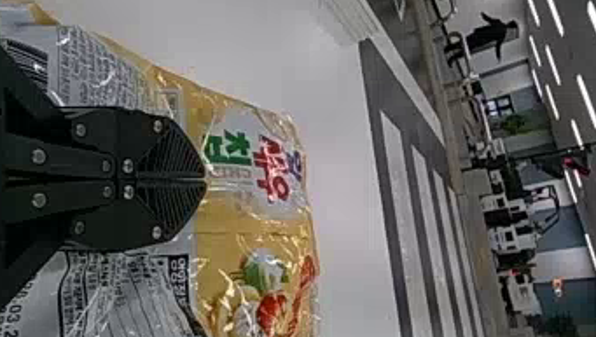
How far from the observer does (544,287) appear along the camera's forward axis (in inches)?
466.74

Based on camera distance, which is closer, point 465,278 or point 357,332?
point 357,332

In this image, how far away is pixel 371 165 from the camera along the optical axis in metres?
0.58

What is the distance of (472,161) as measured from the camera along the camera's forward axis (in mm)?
6669

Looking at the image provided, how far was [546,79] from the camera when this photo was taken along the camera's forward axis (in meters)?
11.31

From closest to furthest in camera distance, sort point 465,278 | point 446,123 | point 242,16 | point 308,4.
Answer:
1. point 242,16
2. point 308,4
3. point 465,278
4. point 446,123

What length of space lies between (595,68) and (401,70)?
4.43 m

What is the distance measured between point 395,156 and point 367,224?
3175 millimetres

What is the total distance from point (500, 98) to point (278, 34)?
15.77 m

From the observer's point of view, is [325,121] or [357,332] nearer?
[357,332]

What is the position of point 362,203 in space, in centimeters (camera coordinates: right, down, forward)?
(8.8, 4.7, 50.7)

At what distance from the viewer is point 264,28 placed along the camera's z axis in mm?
407

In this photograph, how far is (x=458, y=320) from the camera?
13.616 feet

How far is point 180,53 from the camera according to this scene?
28.7 centimetres

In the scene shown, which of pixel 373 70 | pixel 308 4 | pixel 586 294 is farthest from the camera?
pixel 586 294

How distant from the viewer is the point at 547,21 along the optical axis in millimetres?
9013

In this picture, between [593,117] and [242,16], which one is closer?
[242,16]

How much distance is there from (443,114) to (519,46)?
943.6 centimetres

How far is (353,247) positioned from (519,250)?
9.63 m

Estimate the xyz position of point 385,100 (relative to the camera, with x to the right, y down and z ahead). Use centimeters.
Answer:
(86.9, -67.4, 372.6)

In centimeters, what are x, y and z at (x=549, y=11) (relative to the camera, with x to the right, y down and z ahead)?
(598.4, -374.9, 866.3)

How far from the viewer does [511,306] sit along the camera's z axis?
770.4 cm

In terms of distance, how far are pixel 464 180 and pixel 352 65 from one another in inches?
248.51
